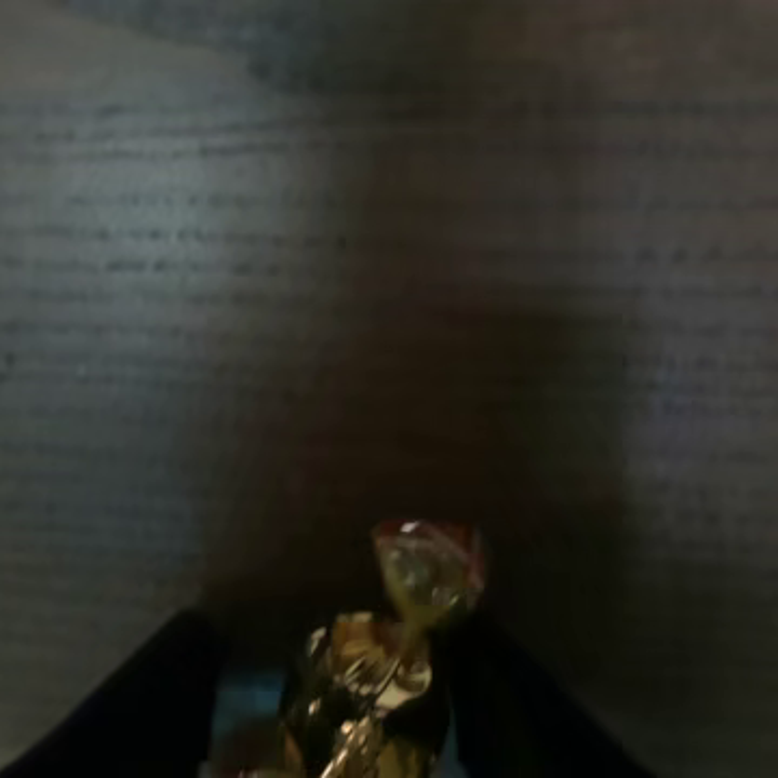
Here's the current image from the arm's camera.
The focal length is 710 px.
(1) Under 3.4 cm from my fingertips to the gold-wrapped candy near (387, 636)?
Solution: Yes.
